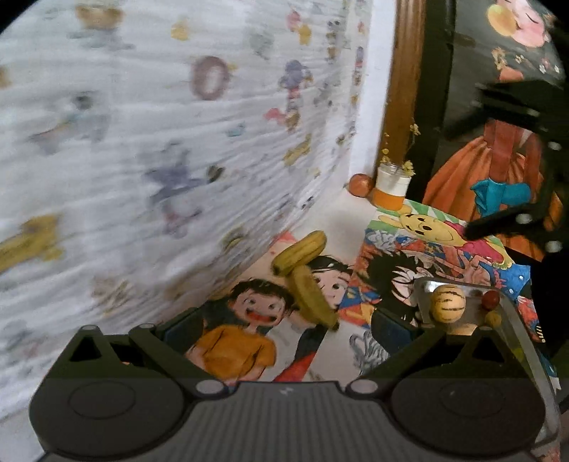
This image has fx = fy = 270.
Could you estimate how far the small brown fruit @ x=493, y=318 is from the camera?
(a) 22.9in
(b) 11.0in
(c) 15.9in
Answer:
b
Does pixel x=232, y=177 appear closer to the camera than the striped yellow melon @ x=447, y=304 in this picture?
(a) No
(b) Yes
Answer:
b
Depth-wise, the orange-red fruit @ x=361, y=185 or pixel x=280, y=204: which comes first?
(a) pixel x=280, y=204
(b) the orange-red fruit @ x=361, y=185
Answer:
a
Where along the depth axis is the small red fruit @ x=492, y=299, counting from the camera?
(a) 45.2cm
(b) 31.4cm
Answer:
b
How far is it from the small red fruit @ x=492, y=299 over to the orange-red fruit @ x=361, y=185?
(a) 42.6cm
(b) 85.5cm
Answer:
a
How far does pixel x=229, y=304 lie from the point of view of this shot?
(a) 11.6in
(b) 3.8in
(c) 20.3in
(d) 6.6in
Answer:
a
